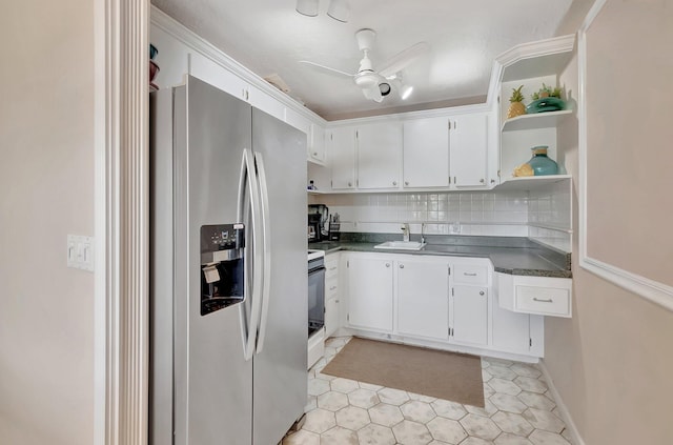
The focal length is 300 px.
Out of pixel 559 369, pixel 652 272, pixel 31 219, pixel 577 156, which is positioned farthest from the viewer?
pixel 559 369

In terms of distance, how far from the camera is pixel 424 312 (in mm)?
2789

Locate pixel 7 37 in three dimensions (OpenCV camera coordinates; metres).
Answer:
(-1.37, -0.77, 1.26)

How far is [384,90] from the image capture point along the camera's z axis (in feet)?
8.21

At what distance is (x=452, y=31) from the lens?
79.3 inches

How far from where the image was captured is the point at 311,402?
2.03 m

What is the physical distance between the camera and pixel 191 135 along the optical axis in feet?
3.53

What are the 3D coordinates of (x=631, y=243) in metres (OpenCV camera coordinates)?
(1.08, 0.08, 1.11)

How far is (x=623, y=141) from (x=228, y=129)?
156 cm

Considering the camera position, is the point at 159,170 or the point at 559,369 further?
the point at 559,369

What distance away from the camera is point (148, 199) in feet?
3.49

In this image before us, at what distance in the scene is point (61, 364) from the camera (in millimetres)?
1104

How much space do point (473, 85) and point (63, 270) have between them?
3.24 m

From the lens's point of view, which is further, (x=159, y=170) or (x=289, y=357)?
(x=289, y=357)

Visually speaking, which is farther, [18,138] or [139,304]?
[18,138]

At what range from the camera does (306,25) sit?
194cm

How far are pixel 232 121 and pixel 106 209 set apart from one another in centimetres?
56

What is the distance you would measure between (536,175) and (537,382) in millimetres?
1556

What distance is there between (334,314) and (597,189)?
2.26 meters

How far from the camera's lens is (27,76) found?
1.19 metres

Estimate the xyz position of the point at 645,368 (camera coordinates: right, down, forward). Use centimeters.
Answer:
(106, 50, 104)

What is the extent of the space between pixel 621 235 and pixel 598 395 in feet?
2.56

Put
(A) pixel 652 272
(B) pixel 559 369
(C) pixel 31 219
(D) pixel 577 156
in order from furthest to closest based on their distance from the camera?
(B) pixel 559 369 → (D) pixel 577 156 → (C) pixel 31 219 → (A) pixel 652 272
